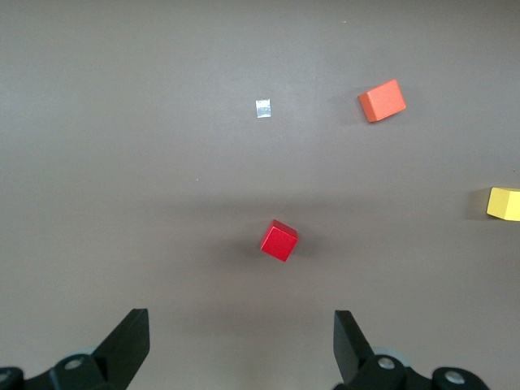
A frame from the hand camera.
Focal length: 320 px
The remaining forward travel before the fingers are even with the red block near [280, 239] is 37.9 cm.
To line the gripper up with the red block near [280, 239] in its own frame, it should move 4.1 cm right and 4.2 cm down.
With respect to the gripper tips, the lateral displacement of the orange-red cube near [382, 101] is 19.8 cm right.
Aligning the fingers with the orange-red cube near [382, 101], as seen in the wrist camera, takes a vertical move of 18.4 cm up.
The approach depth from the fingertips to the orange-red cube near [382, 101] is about 34.5 cm.
